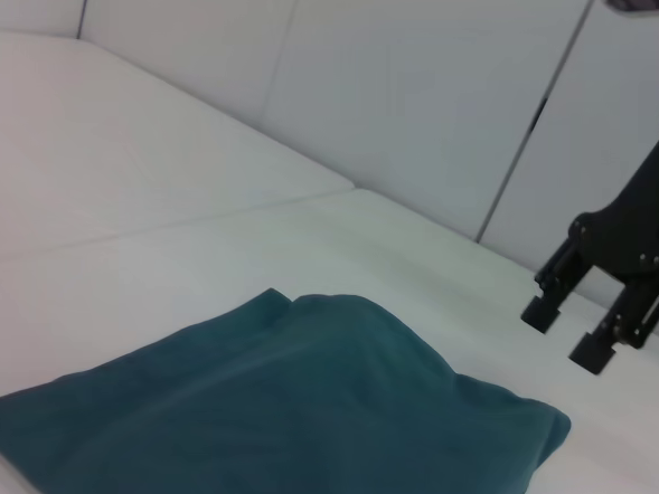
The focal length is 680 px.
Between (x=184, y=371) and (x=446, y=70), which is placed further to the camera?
(x=446, y=70)

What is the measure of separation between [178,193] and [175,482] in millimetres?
404

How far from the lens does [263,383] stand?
446 mm

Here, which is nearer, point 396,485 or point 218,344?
point 396,485

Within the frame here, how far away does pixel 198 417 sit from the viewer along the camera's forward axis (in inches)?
15.55

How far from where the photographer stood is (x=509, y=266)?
84.8cm

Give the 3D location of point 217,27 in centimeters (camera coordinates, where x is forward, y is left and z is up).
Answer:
(104.9, 17.1, 33.7)

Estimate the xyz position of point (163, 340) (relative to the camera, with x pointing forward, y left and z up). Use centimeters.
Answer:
(45.4, 11.0, -6.2)

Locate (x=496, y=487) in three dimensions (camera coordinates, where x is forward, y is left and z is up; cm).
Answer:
(42.8, -10.4, -15.0)

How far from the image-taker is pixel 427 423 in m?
0.47

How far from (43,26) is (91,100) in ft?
1.00

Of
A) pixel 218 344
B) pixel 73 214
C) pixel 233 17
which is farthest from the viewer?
pixel 233 17

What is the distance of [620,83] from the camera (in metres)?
0.78

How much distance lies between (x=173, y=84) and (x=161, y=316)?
2.343ft

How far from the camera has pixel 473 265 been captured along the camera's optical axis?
80.8cm

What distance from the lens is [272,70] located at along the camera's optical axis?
1012mm

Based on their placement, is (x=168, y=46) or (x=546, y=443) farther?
(x=168, y=46)

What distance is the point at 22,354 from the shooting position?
1.308 feet

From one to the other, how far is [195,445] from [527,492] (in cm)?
21.8

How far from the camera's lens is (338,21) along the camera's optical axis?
3.096 feet

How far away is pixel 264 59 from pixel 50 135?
383mm

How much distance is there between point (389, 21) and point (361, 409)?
60.8 cm

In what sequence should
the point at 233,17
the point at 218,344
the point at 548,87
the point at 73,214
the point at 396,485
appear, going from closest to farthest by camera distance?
the point at 396,485 → the point at 218,344 → the point at 73,214 → the point at 548,87 → the point at 233,17
